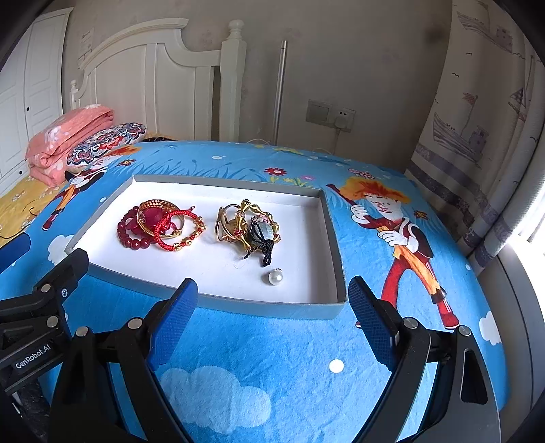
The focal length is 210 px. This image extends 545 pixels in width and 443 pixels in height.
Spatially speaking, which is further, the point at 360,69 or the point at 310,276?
the point at 360,69

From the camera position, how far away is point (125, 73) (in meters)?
0.675

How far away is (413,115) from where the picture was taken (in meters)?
0.572

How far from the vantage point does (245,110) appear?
75.1 centimetres

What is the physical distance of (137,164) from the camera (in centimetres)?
36.3

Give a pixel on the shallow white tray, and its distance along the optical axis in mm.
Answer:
[331, 245], 212 mm

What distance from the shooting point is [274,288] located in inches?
7.52

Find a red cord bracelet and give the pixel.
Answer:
(167, 227)

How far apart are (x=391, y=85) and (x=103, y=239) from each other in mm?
884

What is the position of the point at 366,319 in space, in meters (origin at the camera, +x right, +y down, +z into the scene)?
(0.043, 0.044, 0.084)

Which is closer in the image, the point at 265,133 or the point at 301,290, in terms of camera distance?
the point at 301,290

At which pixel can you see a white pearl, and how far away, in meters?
[275, 278], 0.188 meters

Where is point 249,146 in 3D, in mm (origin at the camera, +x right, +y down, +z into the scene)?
(-58, -183, 463)

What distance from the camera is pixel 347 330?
6.43 inches

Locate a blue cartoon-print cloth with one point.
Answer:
[273,358]

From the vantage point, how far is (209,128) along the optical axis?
79.3cm

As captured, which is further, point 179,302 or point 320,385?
point 320,385

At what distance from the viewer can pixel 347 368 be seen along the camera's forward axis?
135 millimetres

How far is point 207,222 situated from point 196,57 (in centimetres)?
78.5

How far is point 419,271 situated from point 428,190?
0.316 metres

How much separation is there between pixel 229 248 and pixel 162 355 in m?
0.162
